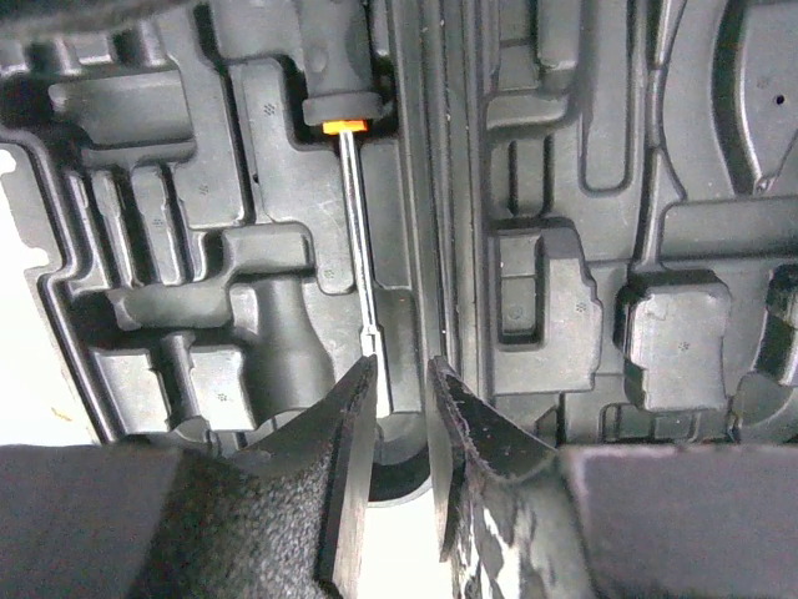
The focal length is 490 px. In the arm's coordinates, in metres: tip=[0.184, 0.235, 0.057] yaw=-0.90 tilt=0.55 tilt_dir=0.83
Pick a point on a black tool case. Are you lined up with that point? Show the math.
Black tool case: at (580, 162)
Going straight down, the gripper lands at: (410, 328)
Gap right in the image: about 0.058 m
Gap up in the image: about 0.059 m
Image right, in the arm's axes = (cos(yaw), sin(yaw)) = (cos(-0.90), sin(-0.90)) = (0.622, -0.783)
Image up, in the arm's axes = (-sin(yaw), cos(yaw)) = (0.783, 0.622)
Move = gap right * image right + gap up * image up = 0.058 * (0.622, -0.783) + 0.059 * (0.783, 0.622) = (0.082, -0.009) m
Goal = tip + move = (0.184, 0.235) + (0.082, -0.009) = (0.266, 0.226) m
Length of the move = sqrt(0.082^2 + (-0.009)^2) = 0.082 m
Lined up (within 0.02 m)? 0.082 >= 0.02, so no
